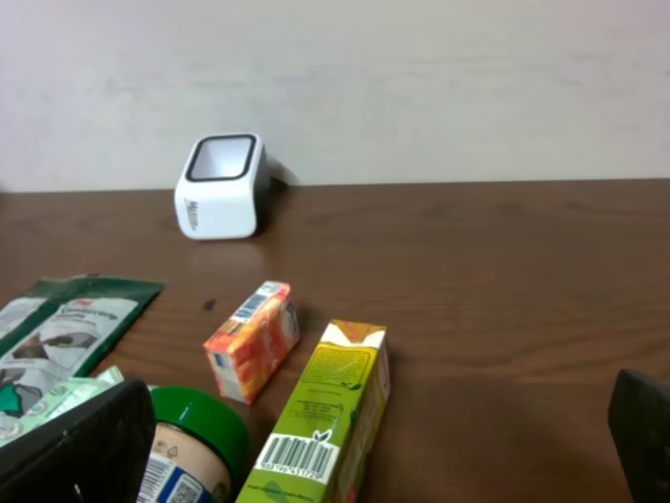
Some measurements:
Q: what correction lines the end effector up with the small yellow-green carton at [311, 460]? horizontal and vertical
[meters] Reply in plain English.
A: The in-plane displacement between the gripper axis and the small yellow-green carton at [311, 460] amounts to 0.028 m to the left and 0.101 m down.
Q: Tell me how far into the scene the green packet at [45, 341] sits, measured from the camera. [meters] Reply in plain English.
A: The camera sees the green packet at [45, 341] at a depth of 0.350 m.
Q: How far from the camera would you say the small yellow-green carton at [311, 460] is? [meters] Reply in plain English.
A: The photo places the small yellow-green carton at [311, 460] at a depth of 0.205 m.
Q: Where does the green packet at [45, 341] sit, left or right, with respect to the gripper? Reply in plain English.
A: Relative to the end effector, the green packet at [45, 341] falls on the left.
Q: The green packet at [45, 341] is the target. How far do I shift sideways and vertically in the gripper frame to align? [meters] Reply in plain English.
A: To line the gripper up with the green packet at [45, 341] in its own frame, it should move 0.258 m to the left and 0.140 m down.
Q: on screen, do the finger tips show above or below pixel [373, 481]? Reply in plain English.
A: In the image, the finger tips are above pixel [373, 481].
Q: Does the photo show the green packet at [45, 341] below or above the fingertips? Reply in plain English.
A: The green packet at [45, 341] appears above the fingertips in the photo.
